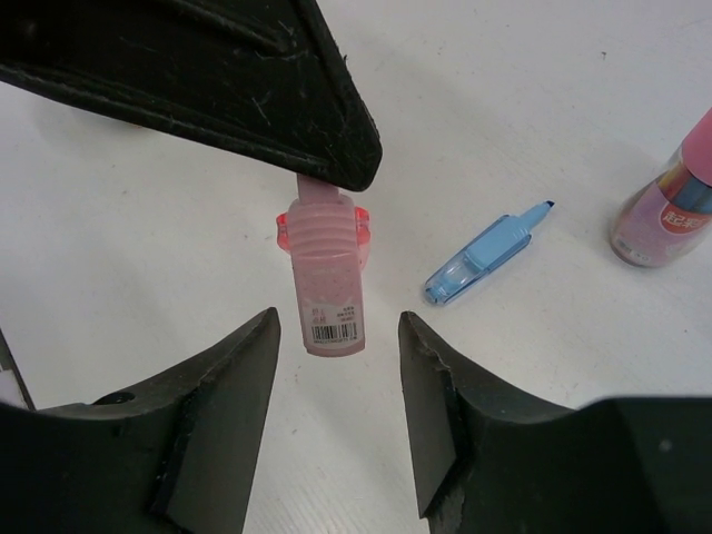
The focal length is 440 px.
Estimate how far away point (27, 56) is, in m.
0.082
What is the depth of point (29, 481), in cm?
4.1
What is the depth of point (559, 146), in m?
0.342
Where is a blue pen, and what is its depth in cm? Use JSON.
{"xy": [507, 236], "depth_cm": 30.1}
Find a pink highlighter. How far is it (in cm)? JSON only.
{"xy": [325, 233], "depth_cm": 11.8}
